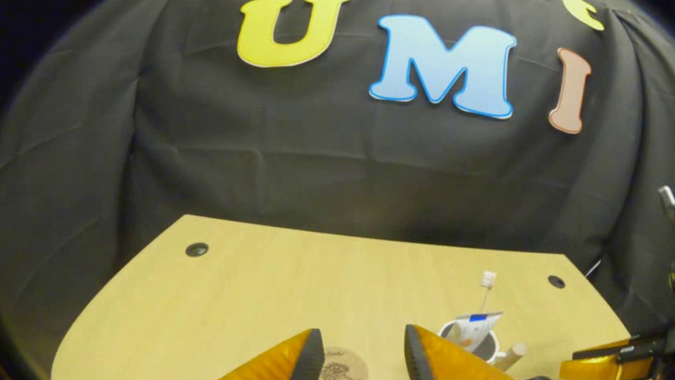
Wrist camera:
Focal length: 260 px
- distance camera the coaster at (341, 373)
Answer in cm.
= 29.1
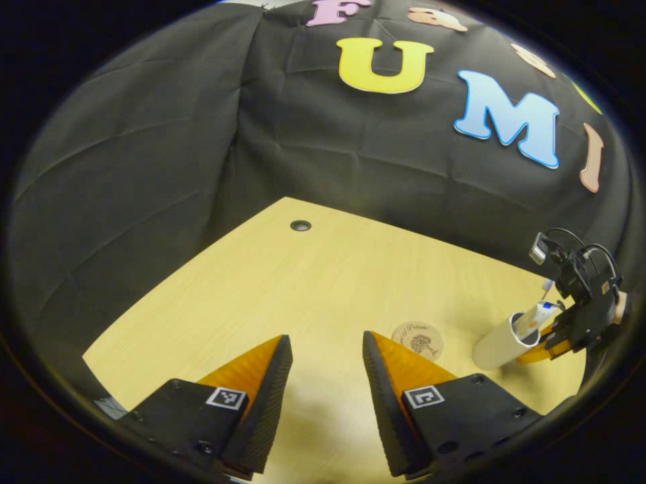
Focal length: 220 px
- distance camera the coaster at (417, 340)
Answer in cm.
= 34.9
